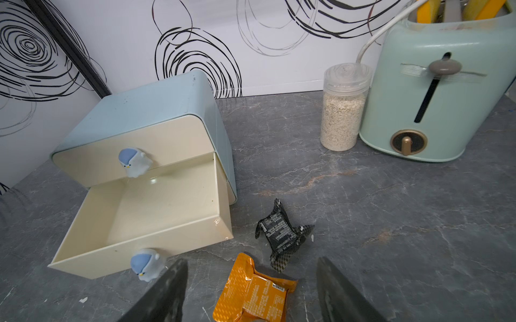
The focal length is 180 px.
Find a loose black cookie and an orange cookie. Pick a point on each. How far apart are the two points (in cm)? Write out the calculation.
Loose black cookie: pixel (281, 237), depth: about 23.2 cm
Orange cookie: pixel (254, 290), depth: about 20.2 cm
Gap across the image: about 5.6 cm
Depth gap = 23.2 - 20.2 = 3.0 cm
Distance = sqrt(gap across the image^2 + depth gap^2) = sqrt(5.6^2 + 3.0^2) = 6.4 cm
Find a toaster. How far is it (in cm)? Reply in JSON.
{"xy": [446, 98], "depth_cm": 20.4}
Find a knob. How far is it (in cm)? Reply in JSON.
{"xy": [146, 263], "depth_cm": 17.1}
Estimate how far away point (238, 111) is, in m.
0.505
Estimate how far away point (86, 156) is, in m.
0.200
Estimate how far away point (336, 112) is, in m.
0.283
